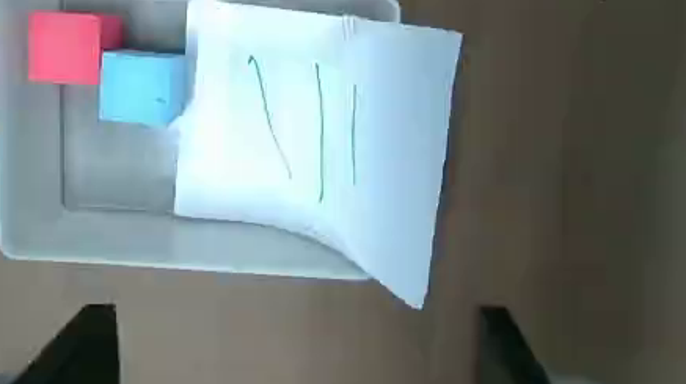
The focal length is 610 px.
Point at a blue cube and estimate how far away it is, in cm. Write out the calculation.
Position in the image: (140, 86)
Opposite edges: (141, 122), (145, 52)
Size in pixels = sqrt((145 - 141)^2 + (122 - 52)^2) = 70 px
Physical size ≈ 6.2 cm
Distance from the camera = focal length * physical size / size in pixels = 610 * 6.2 / 70 = 54.0 cm
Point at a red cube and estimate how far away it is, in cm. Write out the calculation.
Position in the image: (65, 46)
Opposite edges: (29, 46), (112, 50)
Size in pixels = sqrt((112 - 29)^2 + (50 - 46)^2) = 83 px
Physical size ≈ 6.8 cm
Distance from the camera = focal length * physical size / size in pixels = 610 * 6.8 / 83 = 50.0 cm
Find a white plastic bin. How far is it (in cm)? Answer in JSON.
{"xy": [30, 235], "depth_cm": 53.6}
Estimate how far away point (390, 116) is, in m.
0.466
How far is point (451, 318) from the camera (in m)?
0.633
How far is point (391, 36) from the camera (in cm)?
46.3
